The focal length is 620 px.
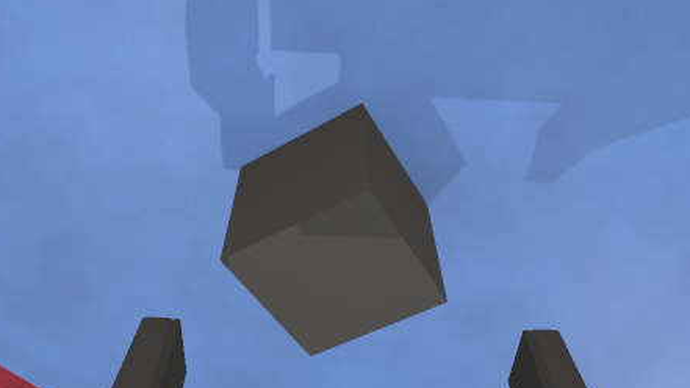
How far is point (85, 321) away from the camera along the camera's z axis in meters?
0.231

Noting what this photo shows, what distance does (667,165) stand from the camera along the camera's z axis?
0.634 feet

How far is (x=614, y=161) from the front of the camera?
7.57 inches

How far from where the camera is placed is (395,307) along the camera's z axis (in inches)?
6.57

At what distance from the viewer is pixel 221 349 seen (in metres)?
0.241

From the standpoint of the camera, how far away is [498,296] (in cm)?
22.6

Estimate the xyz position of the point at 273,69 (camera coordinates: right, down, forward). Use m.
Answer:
(-0.020, -0.035, 0.172)

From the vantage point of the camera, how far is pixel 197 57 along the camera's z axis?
0.558ft

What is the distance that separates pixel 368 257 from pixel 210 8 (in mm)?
77

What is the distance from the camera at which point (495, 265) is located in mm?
217

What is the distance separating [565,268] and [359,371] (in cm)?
9.0

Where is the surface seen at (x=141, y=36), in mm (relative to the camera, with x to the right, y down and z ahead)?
(-55, -43, 166)

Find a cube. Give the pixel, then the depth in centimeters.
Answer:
(334,235), 15.2 centimeters
